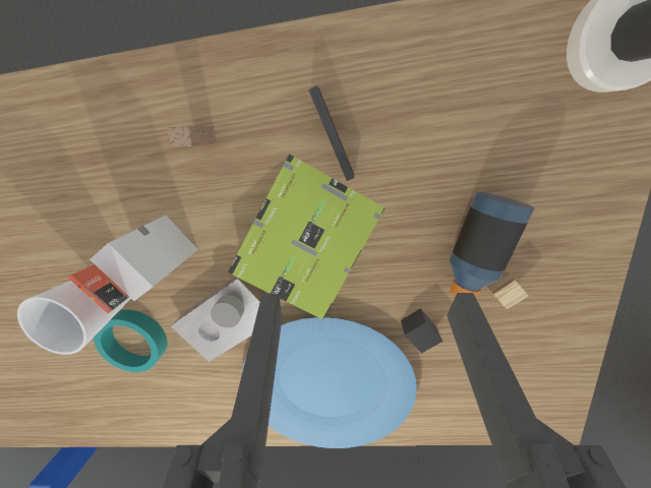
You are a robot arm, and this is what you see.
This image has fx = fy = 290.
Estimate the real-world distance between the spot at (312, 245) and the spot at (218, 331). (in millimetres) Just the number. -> 194
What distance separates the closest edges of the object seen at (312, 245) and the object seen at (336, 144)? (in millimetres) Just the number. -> 9
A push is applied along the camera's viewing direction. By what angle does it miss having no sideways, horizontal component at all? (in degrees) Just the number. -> 23
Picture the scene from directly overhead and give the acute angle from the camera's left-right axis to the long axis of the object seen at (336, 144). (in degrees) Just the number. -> 66
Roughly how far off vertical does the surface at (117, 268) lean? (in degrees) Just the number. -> 90
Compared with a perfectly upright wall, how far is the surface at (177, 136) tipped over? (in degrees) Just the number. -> 90
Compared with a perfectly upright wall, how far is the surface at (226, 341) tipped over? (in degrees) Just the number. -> 90
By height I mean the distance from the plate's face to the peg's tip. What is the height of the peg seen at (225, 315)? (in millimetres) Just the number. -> 18
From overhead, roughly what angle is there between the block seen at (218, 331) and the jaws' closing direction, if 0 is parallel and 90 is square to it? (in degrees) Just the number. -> 37
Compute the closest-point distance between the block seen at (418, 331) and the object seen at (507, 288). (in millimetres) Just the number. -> 83
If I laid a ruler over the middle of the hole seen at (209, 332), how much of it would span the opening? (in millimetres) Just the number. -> 30
